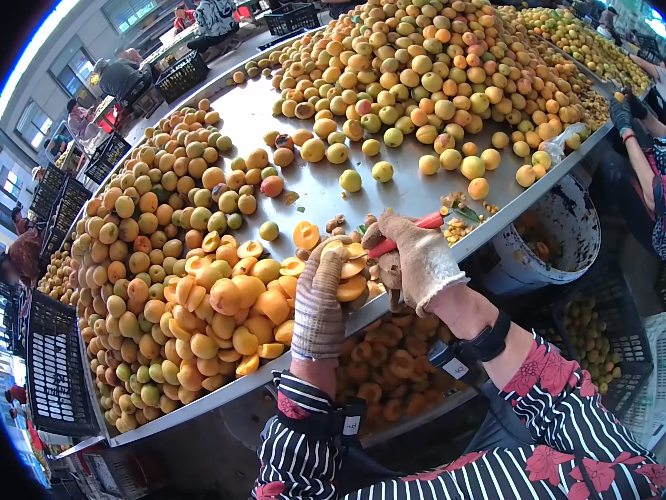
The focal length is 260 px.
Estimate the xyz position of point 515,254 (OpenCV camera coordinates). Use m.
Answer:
(0.391, 0.006, 0.450)

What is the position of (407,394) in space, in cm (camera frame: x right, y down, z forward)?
(15.6, 31.3, 47.1)

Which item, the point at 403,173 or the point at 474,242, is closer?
the point at 474,242

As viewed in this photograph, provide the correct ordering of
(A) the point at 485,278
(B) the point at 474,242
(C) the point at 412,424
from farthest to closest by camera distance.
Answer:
(A) the point at 485,278, (C) the point at 412,424, (B) the point at 474,242

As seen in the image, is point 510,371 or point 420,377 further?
point 420,377

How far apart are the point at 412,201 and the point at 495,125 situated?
0.326 meters

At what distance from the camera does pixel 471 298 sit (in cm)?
23.6

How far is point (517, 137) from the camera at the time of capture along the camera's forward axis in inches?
17.01

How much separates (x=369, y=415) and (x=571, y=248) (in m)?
0.730

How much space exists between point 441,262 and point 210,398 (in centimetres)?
42.2

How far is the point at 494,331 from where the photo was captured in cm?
22.4

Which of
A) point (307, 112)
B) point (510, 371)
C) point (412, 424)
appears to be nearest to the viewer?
point (510, 371)

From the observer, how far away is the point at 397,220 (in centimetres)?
26.5

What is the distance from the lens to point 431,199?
18.25 inches

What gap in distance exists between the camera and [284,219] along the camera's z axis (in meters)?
0.526

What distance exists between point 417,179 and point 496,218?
0.589 ft

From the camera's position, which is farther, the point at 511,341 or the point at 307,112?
the point at 307,112

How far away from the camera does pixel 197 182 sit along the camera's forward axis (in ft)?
2.009

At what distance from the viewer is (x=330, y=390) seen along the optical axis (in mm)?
283

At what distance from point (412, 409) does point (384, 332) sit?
0.615ft

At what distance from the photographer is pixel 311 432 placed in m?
0.245

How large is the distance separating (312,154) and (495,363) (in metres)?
0.496

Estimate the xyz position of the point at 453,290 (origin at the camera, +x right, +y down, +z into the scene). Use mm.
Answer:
(124, 41, 241)
